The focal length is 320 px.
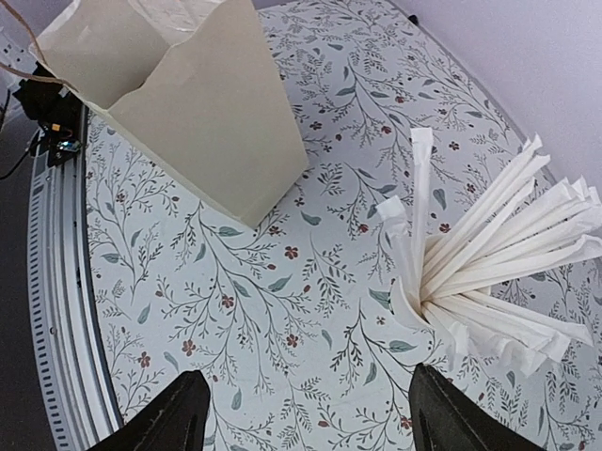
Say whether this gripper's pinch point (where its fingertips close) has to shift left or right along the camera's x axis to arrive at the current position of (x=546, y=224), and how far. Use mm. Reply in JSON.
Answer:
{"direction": "right", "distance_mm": 172}

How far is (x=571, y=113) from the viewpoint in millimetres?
346

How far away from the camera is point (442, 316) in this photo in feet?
0.747

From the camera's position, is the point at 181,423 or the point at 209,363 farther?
the point at 209,363

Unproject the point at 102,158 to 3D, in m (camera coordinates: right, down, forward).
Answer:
(-0.337, -0.109, 0.460)

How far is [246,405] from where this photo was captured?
0.314 metres

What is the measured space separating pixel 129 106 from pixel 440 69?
1.794 feet

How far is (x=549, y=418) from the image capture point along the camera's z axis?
275mm

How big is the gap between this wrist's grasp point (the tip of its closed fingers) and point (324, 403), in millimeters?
264

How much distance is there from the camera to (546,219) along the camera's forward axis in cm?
18.3

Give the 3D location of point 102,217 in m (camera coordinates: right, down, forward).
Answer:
(-0.297, -0.008, 0.415)

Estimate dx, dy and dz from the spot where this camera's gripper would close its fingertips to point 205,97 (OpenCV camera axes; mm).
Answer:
(-70, -142, 116)

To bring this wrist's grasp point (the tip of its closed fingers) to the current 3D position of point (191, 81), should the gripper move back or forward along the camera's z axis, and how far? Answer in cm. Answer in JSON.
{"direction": "forward", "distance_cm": 9.7}

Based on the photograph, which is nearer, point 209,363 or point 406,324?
point 406,324

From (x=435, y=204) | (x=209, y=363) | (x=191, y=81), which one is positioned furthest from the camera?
(x=435, y=204)

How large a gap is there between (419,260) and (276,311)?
0.185m

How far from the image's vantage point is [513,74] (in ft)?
1.403

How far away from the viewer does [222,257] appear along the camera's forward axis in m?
0.384

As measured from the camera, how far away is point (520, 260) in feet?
0.672

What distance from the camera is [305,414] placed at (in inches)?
12.13

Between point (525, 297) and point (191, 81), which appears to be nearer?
point (191, 81)

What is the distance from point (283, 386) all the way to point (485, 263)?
0.242 meters

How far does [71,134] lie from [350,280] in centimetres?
54.2

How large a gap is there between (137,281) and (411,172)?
39.6cm

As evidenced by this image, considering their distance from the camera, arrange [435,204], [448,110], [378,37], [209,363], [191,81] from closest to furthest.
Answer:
[191,81]
[209,363]
[435,204]
[448,110]
[378,37]

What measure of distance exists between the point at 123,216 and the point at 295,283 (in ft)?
0.873

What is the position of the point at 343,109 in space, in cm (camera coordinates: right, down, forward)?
(6.4, -17.6, 47.3)
